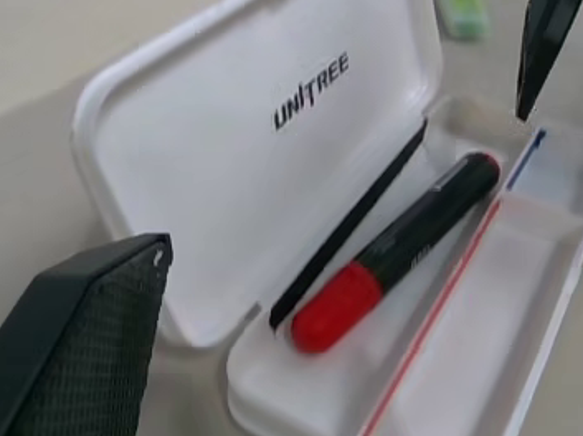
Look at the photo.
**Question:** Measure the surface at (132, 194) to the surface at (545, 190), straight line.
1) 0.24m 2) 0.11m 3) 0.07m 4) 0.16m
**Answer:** 4)

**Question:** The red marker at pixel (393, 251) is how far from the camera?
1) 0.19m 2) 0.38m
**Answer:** 1)

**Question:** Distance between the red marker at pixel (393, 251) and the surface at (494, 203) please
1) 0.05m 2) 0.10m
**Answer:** 1)

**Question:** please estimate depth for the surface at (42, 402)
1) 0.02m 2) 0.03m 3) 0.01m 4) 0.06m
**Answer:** 4)

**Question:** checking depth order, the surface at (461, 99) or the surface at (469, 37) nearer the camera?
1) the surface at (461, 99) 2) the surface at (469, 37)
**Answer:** 1)

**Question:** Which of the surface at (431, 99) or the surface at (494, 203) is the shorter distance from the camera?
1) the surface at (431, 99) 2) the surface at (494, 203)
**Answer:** 2)

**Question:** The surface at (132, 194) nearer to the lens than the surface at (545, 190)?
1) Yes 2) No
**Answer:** 1)

